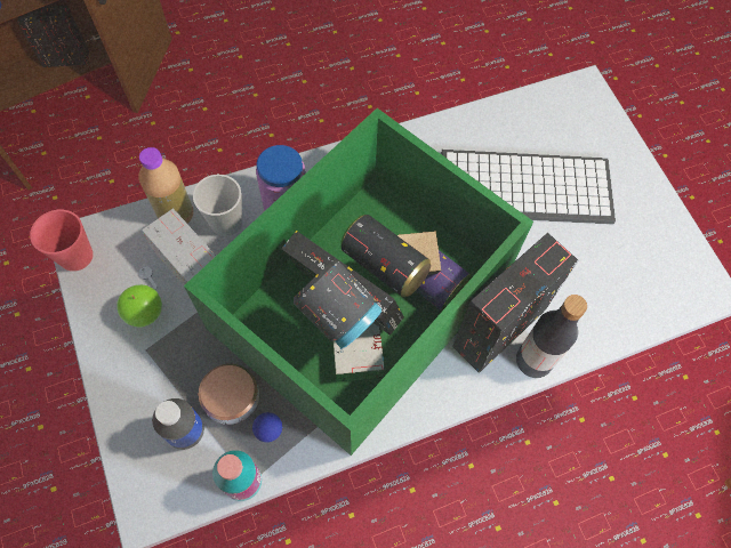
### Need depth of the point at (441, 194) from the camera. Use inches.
44.9

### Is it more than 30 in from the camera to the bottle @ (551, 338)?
Yes

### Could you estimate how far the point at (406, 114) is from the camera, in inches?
96.6

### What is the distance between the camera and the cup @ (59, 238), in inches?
46.2

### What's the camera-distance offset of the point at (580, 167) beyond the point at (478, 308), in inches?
11.9

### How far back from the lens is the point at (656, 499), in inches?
76.2

